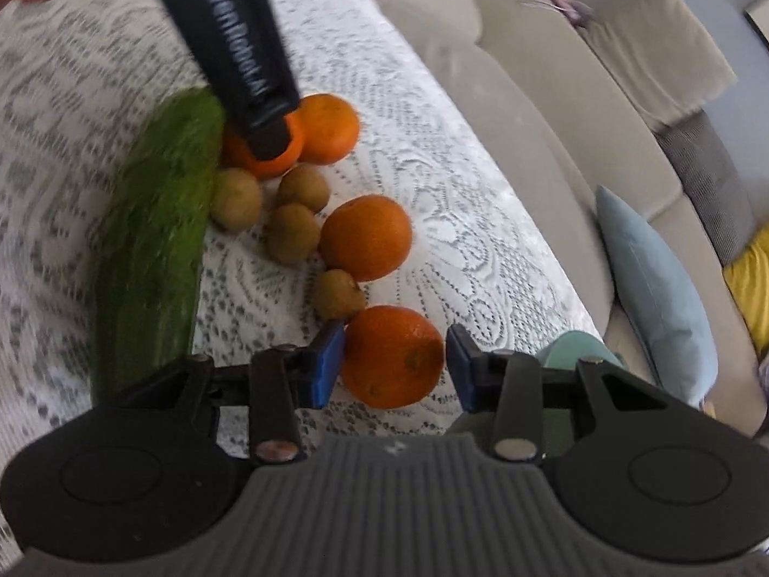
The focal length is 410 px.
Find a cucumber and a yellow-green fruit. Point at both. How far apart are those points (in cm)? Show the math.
Cucumber: at (148, 281), depth ≈ 10.4 cm
Yellow-green fruit: at (235, 207), depth ≈ 16.5 cm
Offset in the image plane ≈ 2.6 cm
Depth offset = 16.5 - 10.4 = 6.1 cm
Straight-line distance = √(offset in the image plane² + depth offset²) = √(2.6² + 6.1²) = 6.6 cm
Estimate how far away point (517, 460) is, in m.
0.052
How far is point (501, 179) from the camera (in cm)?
50.1
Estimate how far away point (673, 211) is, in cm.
106.0
